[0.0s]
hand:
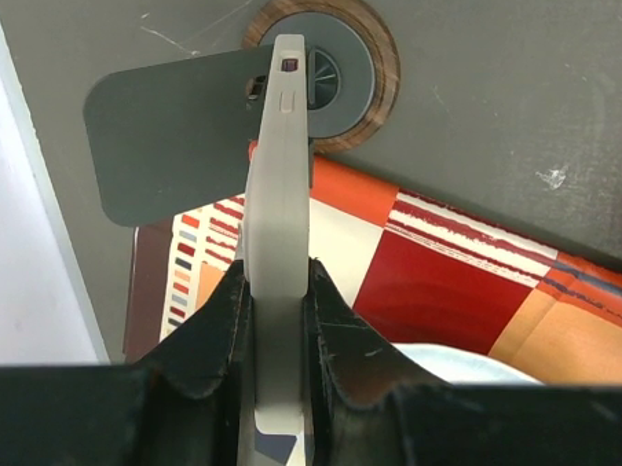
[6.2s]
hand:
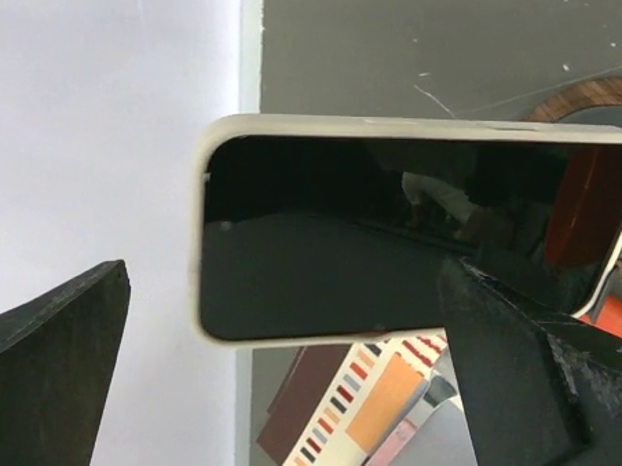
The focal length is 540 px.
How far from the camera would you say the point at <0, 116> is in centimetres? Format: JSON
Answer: {"value_cm": 27.5}
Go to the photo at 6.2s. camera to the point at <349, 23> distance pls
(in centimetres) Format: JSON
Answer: {"value_cm": 31.6}
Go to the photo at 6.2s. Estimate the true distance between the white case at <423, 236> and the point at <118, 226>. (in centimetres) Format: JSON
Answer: {"value_cm": 25.3}
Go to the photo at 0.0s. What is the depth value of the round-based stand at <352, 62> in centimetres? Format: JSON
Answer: {"value_cm": 28.6}
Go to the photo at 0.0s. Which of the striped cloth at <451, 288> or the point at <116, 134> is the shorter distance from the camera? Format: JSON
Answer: {"value": "point at <116, 134>"}
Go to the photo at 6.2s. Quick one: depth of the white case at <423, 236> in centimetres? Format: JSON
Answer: {"value_cm": 16.9}
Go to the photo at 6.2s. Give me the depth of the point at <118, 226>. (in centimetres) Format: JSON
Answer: {"value_cm": 36.0}
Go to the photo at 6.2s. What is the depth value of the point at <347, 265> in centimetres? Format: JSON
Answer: {"value_cm": 16.6}
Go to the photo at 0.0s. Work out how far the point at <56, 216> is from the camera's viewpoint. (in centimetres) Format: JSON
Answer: {"value_cm": 44.7}
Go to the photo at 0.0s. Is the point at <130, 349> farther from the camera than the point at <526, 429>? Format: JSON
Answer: {"value": true}
